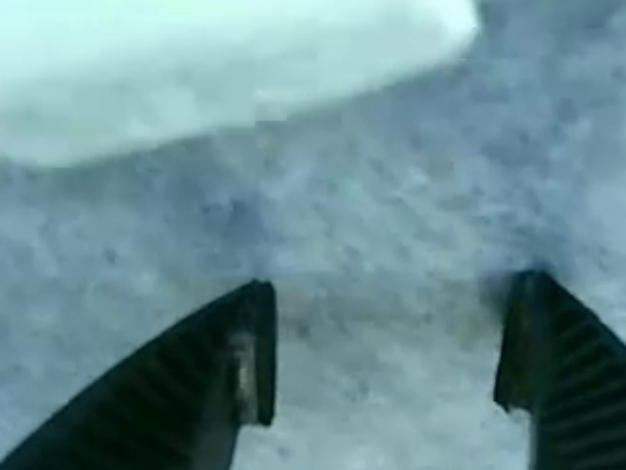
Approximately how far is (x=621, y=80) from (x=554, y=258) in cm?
2.8

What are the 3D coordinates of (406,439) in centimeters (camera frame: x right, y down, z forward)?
(1.5, 3.3, 14.7)

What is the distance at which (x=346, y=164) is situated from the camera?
10.7cm

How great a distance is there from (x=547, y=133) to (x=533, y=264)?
0.02 m

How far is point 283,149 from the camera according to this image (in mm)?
106

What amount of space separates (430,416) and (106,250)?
0.187 feet

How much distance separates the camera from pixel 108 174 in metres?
0.11

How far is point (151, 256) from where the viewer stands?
12.2 cm

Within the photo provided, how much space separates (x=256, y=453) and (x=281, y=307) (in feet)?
0.13

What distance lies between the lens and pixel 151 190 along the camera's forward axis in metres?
0.11

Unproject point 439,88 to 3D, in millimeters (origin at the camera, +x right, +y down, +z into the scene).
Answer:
(14, -16, 97)

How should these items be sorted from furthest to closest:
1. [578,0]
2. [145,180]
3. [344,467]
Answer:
[344,467]
[145,180]
[578,0]

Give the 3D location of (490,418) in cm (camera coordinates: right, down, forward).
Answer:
(2.8, 2.9, 14.0)

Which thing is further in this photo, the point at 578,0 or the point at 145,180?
the point at 145,180

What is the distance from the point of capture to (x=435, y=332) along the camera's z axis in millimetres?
127

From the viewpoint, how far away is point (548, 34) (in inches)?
3.57

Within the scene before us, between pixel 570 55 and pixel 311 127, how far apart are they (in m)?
0.03

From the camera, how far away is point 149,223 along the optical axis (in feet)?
0.39

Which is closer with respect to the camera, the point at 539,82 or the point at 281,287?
the point at 539,82

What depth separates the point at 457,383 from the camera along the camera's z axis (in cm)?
13.5

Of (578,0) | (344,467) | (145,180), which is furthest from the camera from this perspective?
(344,467)

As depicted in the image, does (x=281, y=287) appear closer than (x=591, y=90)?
No

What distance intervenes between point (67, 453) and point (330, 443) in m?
0.06
